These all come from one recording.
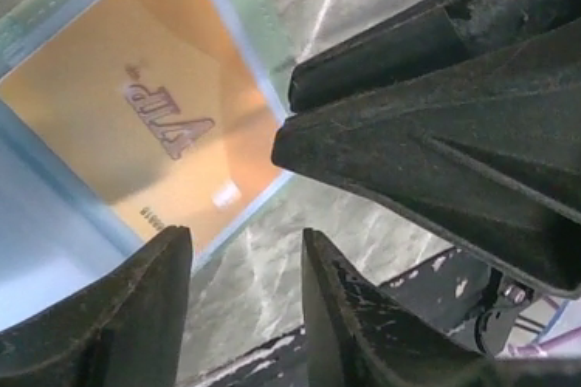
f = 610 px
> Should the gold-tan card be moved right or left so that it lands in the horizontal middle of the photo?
right
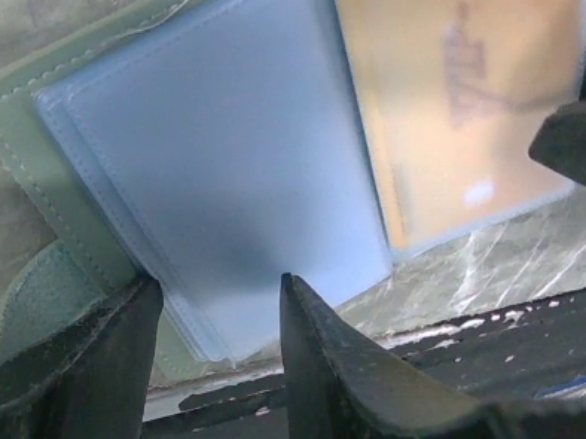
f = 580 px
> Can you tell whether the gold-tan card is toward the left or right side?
right
